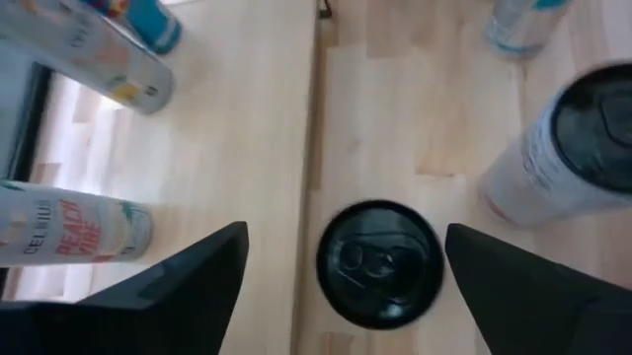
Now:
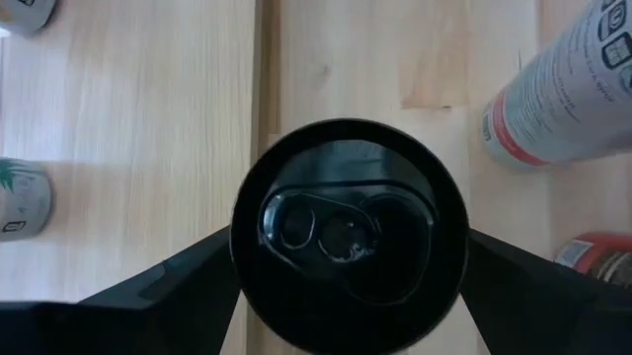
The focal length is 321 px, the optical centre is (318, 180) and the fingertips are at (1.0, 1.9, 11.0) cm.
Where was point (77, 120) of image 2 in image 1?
[174, 175]
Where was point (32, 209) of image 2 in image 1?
[139, 238]
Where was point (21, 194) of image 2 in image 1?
[135, 227]
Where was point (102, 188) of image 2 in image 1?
[188, 224]
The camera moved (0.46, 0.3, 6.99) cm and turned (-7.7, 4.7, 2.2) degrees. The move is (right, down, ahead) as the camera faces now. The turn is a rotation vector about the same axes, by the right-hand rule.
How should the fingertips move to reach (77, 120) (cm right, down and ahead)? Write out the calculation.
Same point in image 1: (174, 175)
Lens distortion: small
With the camera's turn undone = (174, 175) rotated by (7.7, -4.7, -2.2) degrees = (138, 137)
Parallax in x = 138 − 77 = 61 px
Pixels from centre = 138 − 318 = -180 px
Depth = (focal length × move right − pixels from centre × move ahead) ÷ parallax = (321 × 0.46 − (-180) × 6.99) ÷ 61 = (147.66 − (-1258.2)) ÷ 61 = 1405.86 ÷ 61 = 23.0 cm
Right of the camera ≈ -17.5 cm
Down from the camera ≈ -4.4 cm
Offset = (right, down, depth) − fingertips = (-17.5, -4.4, 23.0) − (1.0, 1.9, 11.0) = (-18.5, -6.3, 12.0) cm
Between the fingers? no
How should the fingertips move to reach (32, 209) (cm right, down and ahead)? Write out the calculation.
Same point in image 1: (139, 238)
Lens distortion: small
With the camera's turn undone = (139, 238) rotated by (7.7, -4.7, -2.2) degrees = (108, 204)
Parallax in x = 108 − 32 = 76 px
Pixels from centre = 108 − 318 = -210 px
Depth = (focal length × move right − pixels from centre × move ahead) ÷ parallax = (321 × 0.46 − (-210) × 6.99) ÷ 76 = (147.66 − (-1467.9)) ÷ 76 = 1615.56 ÷ 76 = 21.3 cm
Right of the camera ≈ -19.3 cm
Down from the camera ≈ 2.0 cm
Offset = (right, down, depth) − fingertips = (-19.3, 2.0, 21.3) − (1.0, 1.9, 11.0) = (-20.3, 0.1, 10.3) cm
Between the fingers? no
